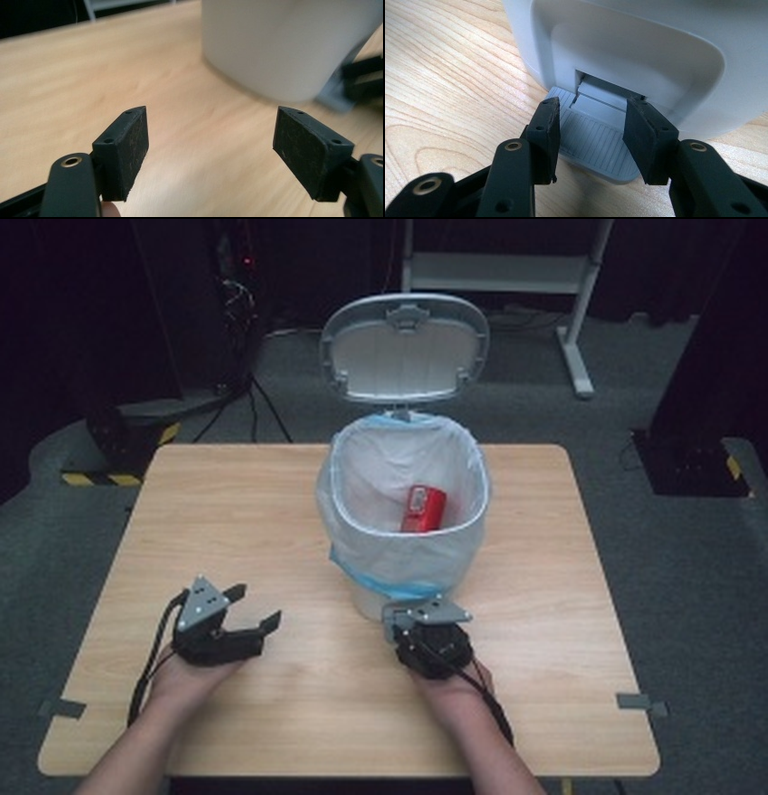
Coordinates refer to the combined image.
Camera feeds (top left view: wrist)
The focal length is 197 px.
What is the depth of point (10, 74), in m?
0.261
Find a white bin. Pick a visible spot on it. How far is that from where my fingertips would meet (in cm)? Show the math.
Where the fingertips would meet: at (208, 121), depth: about 11.4 cm
White bin: at (289, 41), depth: about 18.0 cm
Ahead = object depth - fingertip depth = 18.0 - 11.4 = 6.6 cm
Right of the fingertips: about 8.1 cm
Down from the fingertips: about -7.0 cm
Total distance = sqrt(ahead^2 + right^2 + down^2) = sqrt(6.6^2 + 8.1^2 + (-7.0)^2) = 12.6 cm
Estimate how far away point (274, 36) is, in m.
0.186
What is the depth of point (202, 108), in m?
0.222
